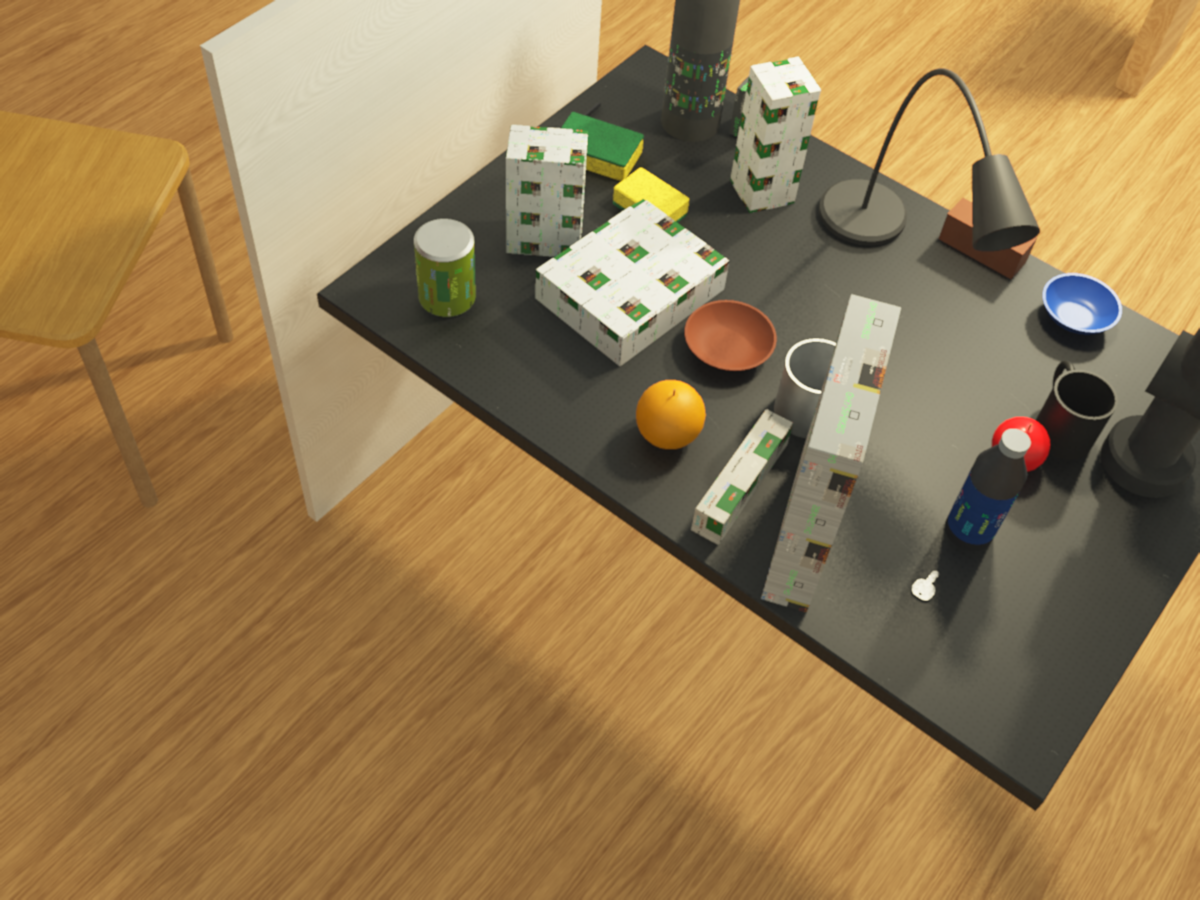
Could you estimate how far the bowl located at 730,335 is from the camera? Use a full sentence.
The photo places the bowl located at 730,335 at a depth of 171 centimeters.
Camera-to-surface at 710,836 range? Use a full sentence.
From the lens, the surface at 710,836 is about 198 centimeters away.
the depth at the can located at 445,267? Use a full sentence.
The depth of the can located at 445,267 is 162 centimeters.
